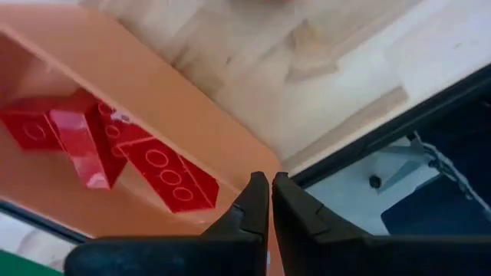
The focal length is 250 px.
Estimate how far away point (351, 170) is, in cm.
20.8
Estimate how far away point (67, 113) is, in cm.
14.0
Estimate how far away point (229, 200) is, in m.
0.215
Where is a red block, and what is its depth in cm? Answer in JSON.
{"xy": [75, 118], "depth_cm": 14.2}
